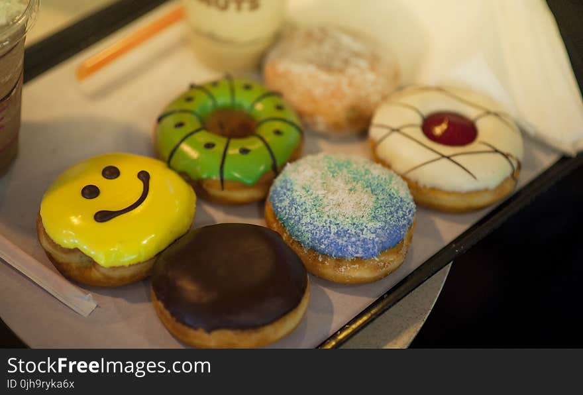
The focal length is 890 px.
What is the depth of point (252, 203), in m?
0.553
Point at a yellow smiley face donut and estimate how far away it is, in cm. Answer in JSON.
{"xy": [113, 218], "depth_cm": 48.7}
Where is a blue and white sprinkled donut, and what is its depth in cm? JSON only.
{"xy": [342, 206], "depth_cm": 50.8}
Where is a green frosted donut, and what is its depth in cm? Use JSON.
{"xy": [231, 142], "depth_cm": 54.4}
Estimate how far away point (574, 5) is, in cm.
51.7
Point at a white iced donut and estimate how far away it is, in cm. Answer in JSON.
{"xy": [448, 146], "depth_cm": 56.1}
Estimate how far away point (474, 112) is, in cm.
58.7
